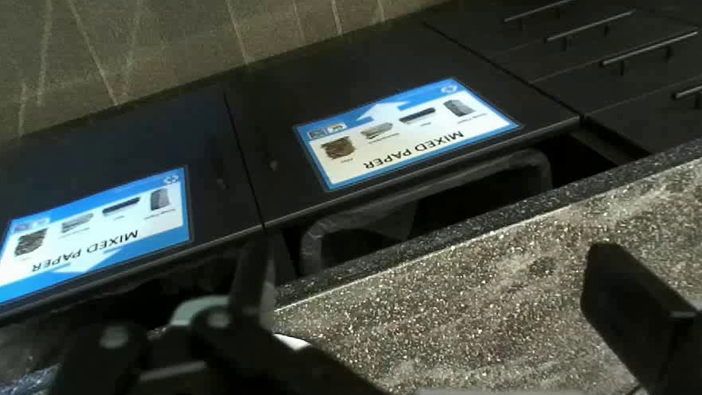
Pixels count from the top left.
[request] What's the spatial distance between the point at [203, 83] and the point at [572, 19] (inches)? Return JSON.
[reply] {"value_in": 30.2}
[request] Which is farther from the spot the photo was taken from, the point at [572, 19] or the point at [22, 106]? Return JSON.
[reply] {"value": "point at [22, 106]"}
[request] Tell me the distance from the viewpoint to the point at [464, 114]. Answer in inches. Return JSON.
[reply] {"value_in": 33.4}
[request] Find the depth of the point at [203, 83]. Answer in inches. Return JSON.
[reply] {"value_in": 50.9}
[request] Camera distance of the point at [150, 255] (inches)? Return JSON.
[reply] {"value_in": 28.6}
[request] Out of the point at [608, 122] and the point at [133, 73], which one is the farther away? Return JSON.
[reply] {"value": "point at [133, 73]"}
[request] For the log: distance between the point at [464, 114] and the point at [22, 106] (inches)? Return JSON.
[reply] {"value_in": 37.6}
